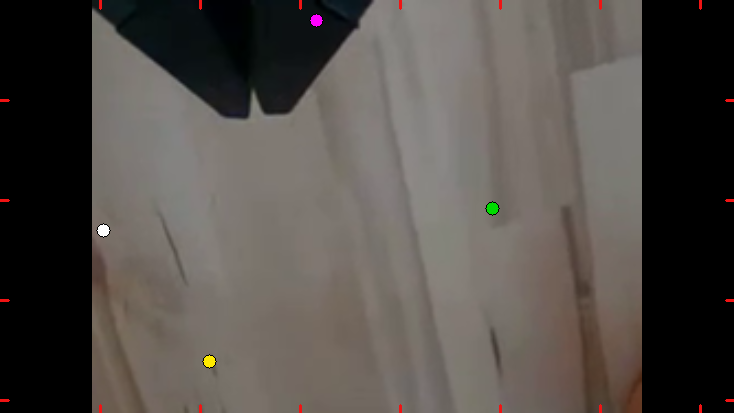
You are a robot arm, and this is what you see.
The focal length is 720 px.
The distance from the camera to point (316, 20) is 0.075 m.
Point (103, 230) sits 0.243 m from the camera.
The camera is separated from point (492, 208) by 0.279 m.
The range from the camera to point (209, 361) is 0.263 m.
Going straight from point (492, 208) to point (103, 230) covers 0.143 m.
